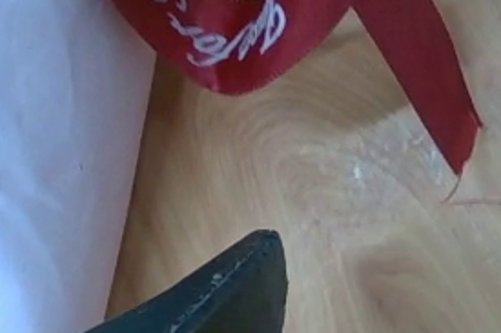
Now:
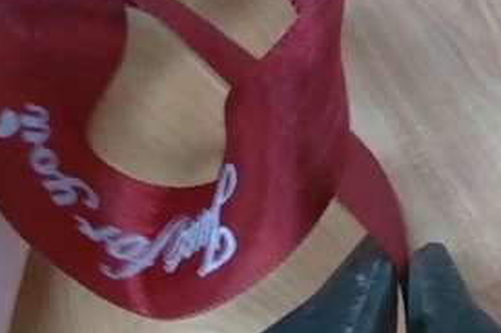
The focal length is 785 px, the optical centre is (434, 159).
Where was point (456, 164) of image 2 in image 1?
out of view
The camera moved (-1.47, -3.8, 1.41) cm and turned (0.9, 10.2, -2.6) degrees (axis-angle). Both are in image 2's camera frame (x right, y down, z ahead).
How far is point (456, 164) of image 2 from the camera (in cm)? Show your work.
Match in image 1: out of view, so can't triangulate
Estimated depth ≈ 16.5 cm
